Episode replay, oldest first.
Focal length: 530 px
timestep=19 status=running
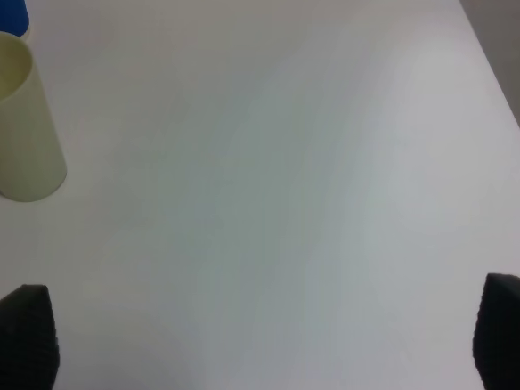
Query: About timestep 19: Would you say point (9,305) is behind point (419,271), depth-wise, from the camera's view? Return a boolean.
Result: False
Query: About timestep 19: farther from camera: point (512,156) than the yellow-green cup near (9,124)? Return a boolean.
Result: True
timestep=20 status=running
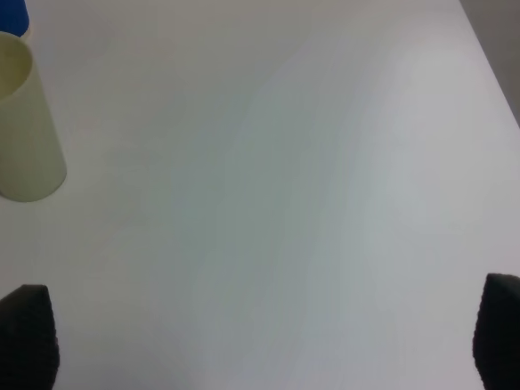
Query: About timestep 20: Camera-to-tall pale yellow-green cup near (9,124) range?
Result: Roughly 32.5 cm
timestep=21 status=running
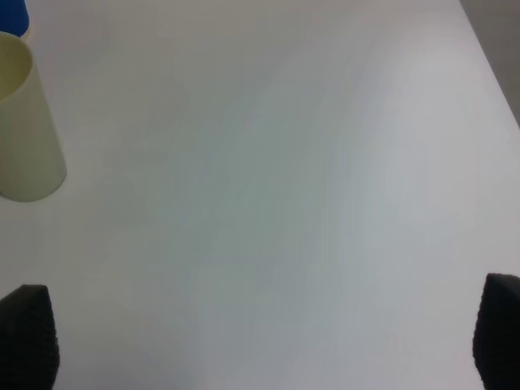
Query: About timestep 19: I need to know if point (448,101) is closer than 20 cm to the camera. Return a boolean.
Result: False
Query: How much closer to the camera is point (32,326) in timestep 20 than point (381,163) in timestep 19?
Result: 32.9 cm
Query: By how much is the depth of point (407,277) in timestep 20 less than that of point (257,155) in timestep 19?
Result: 6.3 cm
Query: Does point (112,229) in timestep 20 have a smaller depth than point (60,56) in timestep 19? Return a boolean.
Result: True
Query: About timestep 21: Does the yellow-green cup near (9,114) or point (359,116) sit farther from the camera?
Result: Point (359,116)
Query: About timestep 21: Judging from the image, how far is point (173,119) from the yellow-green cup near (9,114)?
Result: Roughly 15.5 cm
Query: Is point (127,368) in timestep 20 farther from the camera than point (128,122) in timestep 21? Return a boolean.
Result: False
